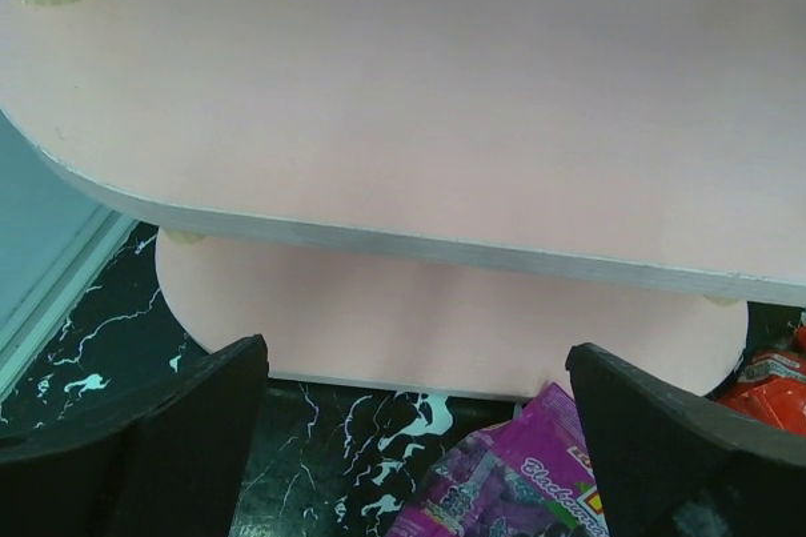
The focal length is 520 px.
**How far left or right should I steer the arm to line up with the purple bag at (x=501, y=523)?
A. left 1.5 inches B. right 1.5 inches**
B. right 1.5 inches

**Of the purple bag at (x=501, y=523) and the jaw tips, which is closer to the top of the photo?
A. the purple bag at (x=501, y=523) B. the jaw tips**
B. the jaw tips

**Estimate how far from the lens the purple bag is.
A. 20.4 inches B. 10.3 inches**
B. 10.3 inches

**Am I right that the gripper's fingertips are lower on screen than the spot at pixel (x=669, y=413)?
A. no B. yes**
A. no

